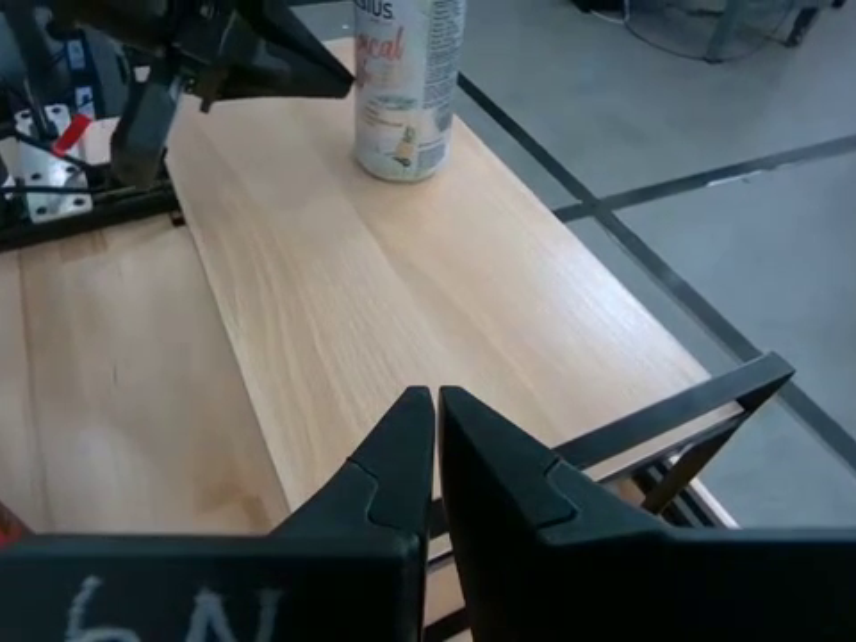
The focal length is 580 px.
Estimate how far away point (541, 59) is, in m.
2.690
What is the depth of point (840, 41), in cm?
295.0
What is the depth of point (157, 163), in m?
0.260
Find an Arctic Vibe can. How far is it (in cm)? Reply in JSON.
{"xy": [411, 29], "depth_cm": 28.1}
